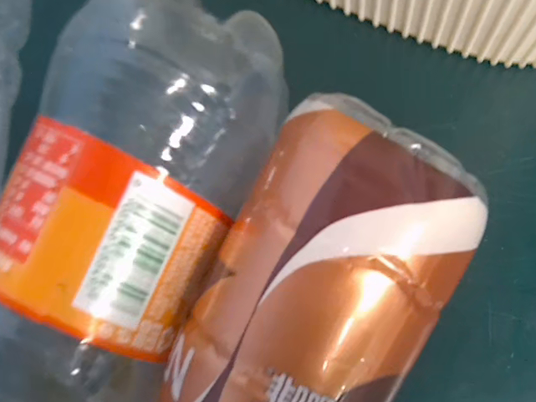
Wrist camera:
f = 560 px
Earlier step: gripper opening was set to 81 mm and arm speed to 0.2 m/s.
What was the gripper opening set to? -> The gripper opening was set to 81 mm.
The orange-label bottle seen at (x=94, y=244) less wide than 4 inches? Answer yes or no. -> yes
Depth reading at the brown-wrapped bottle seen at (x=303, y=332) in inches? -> 5 inches
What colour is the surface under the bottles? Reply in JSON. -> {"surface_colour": "dark green"}
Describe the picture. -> Clear plastic bottles with colourful wrappers lie on a dark surface, with a pale ridged object at the top right edge.
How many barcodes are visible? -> There is one barcode visible.
